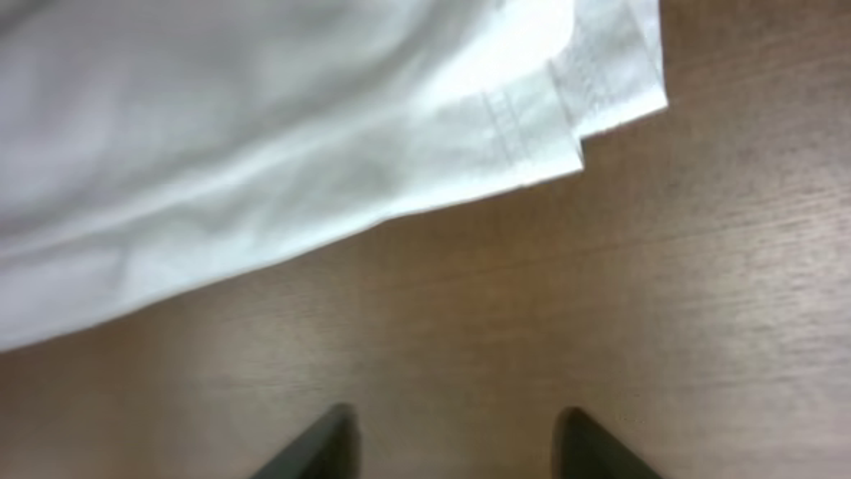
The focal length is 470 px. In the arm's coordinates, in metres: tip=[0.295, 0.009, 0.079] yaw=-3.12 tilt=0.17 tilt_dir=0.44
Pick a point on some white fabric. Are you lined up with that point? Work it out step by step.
White fabric: at (161, 203)
Where the gripper would land: (495, 235)
Offset right in the picture: about -0.138 m
Offset up in the picture: about 0.005 m
Picture right, in the arm's axes = (cos(yaw), sin(yaw)) = (cos(-3.12), sin(-3.12)) = (-1.000, -0.022)
Picture up, in the arm's axes = (-sin(yaw), cos(yaw)) = (0.022, -1.000)
Move = offset right * picture right + offset up * picture up = -0.138 * (-1.000, -0.022) + 0.005 * (0.022, -1.000) = (0.138, -0.002) m
New position = tip + move = (0.295, 0.009) + (0.138, -0.002) = (0.433, 0.007) m
Distance to move = sqrt(0.138^2 + (-0.002)^2) = 0.138 m
Lined up (within 0.02 m)? 0.138 >= 0.02, so no
